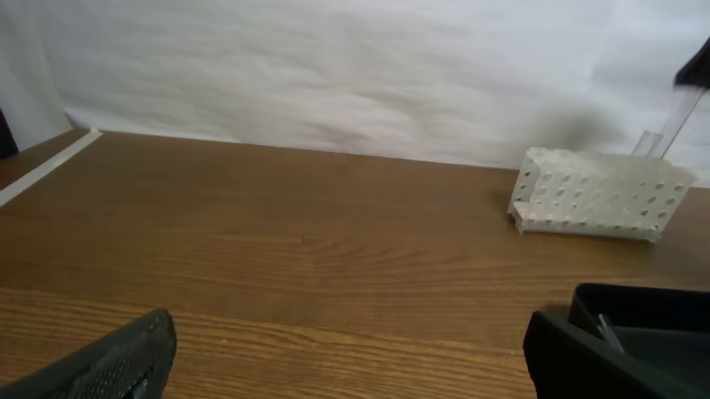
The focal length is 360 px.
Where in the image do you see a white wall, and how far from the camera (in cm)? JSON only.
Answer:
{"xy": [334, 67], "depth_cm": 56.8}

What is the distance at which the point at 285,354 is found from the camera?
28.5cm

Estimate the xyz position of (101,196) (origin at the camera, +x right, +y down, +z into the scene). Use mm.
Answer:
(-322, -5, 468)

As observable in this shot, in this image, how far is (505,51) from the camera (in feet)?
1.752

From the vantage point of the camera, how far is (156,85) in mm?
615

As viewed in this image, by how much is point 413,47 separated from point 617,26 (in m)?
0.287

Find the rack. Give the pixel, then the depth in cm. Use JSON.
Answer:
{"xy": [599, 193], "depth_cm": 43.3}

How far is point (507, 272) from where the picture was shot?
0.388m

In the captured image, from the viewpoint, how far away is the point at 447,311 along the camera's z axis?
334 millimetres

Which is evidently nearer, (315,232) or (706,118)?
(315,232)

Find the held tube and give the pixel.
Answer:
(655,137)

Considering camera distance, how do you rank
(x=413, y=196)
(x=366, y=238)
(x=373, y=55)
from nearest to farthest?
(x=366, y=238) → (x=413, y=196) → (x=373, y=55)

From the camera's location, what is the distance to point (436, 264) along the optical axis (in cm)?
39.2

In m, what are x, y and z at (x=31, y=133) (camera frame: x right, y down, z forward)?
(-0.548, -0.116, 0.619)

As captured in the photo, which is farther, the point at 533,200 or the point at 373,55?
the point at 373,55

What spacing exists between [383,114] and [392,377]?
431 mm

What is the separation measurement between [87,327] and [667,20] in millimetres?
777

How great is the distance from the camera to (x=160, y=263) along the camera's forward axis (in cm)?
36.7

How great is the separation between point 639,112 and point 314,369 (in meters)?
0.620

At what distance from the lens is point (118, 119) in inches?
25.79
